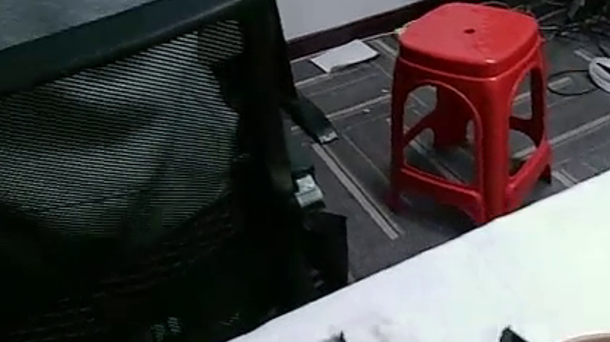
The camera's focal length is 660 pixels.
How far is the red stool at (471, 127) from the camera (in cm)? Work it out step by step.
Physical span ~ 46.6 cm
Endpoints: (468, 215), (476, 3)
Apparent span = sqrt((476 - 468)**2 + (215 - 3)**2) = 212 px
Depth = focal length * physical span / apparent span = 660 * 46.6 / 212 = 145.1 cm
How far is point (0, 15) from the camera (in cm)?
60.7
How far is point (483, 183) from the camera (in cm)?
140.3
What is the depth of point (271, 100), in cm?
59.2
